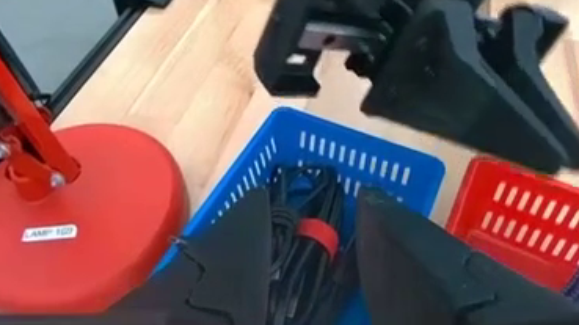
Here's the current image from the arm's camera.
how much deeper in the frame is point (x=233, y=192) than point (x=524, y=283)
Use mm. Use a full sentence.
The range offset of point (x=233, y=192) beyond point (x=524, y=283) is 236 millimeters.
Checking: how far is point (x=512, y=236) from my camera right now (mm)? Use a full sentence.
In this image, the depth of point (x=512, y=236) is roughly 324 millimeters.
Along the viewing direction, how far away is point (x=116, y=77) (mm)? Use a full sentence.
The depth at point (x=116, y=77) is 439 millimeters.
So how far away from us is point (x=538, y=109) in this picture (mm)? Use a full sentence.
The distance between the lens and point (x=538, y=109) is 215 millimeters.
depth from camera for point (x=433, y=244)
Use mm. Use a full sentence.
In camera coordinates, point (x=433, y=244) has a depth of 79 millimeters.
